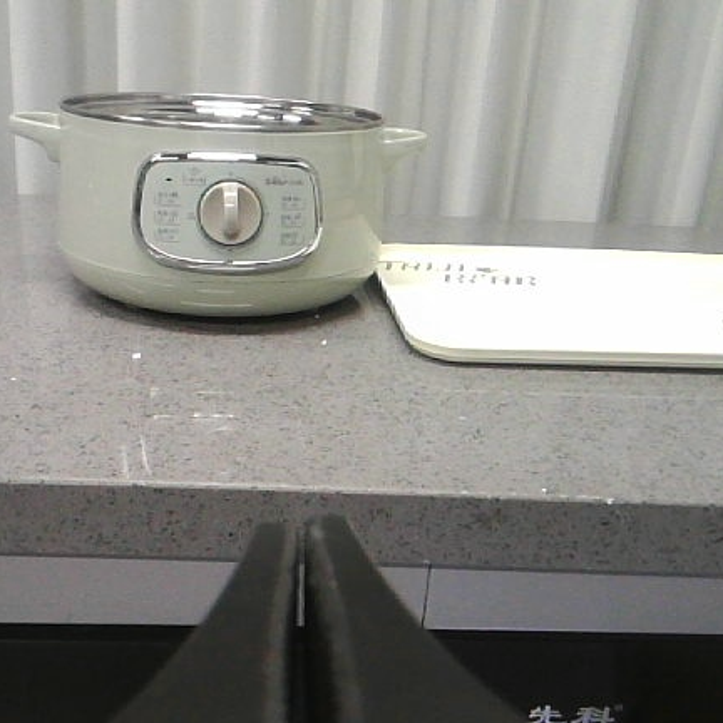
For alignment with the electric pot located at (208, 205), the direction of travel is left.
